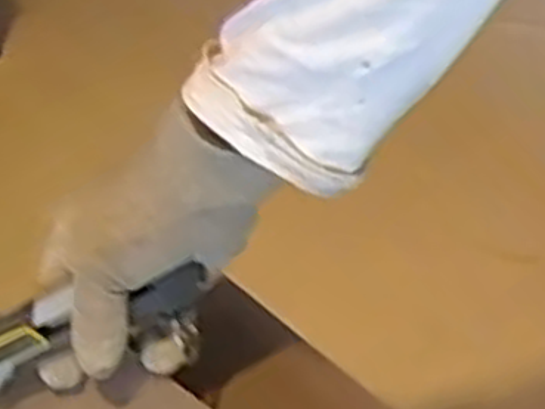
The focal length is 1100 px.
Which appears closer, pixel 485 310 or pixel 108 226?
pixel 108 226

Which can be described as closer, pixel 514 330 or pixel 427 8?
pixel 427 8

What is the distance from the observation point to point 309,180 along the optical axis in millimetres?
486

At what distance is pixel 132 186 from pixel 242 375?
17.3cm

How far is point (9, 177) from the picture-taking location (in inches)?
52.45

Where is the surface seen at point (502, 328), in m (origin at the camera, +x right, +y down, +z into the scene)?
(0.231, 0.124, 1.123)

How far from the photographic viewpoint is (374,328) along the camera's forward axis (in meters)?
1.098

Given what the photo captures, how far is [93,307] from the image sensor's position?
52.7 centimetres

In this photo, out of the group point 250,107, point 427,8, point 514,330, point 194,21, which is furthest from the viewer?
point 194,21

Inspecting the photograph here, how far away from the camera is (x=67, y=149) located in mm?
1364

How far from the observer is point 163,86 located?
1.413 meters

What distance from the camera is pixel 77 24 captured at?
51.79 inches

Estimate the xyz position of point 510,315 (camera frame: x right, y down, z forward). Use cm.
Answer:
(23.9, 11.1, 112.6)

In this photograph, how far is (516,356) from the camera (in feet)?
3.668

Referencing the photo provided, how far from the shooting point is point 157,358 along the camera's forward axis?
0.580m

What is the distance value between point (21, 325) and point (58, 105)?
2.688 feet

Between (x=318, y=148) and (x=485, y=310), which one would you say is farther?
(x=485, y=310)

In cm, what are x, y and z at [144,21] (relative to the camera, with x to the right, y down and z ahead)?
(-16.2, -23.1, 136.9)

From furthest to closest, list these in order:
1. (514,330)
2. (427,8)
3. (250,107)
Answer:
(514,330) > (250,107) > (427,8)

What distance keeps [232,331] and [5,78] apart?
71.6cm

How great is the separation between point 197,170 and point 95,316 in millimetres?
92

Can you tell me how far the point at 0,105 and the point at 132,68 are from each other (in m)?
0.175

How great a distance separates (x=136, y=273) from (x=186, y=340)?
6.6 centimetres
